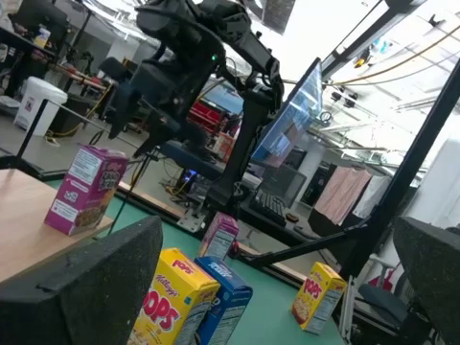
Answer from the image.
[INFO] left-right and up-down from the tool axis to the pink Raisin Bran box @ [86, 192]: Left: 23.3 centimeters, down: 10.7 centimeters
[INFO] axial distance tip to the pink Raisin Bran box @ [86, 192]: 28.5 centimeters
